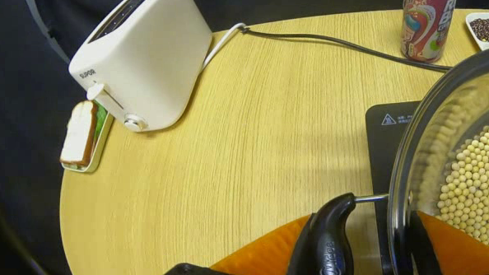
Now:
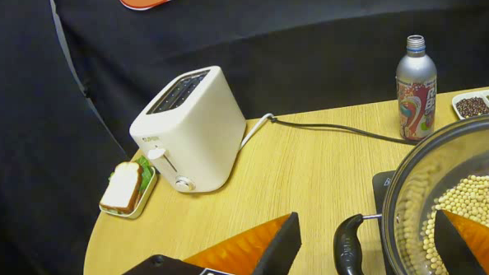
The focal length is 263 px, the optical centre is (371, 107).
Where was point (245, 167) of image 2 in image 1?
[207, 93]
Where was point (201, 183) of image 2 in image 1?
[153, 119]
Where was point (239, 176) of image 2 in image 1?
[198, 105]
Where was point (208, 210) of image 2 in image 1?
[164, 153]
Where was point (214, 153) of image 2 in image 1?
[167, 81]
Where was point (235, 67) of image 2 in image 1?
out of view
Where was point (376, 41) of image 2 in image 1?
out of view
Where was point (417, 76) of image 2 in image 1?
out of view
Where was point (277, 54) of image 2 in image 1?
out of view
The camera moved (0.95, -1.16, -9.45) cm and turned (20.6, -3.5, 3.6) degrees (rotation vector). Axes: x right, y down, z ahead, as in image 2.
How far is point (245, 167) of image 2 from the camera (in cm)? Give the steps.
In image 1: (207, 93)
Lens distortion: too large to triangulate
Depth by eye ≈ 41.1 cm
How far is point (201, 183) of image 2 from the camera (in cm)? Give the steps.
In image 1: (153, 119)
Lens distortion: too large to triangulate
Depth by eye ≈ 33.8 cm
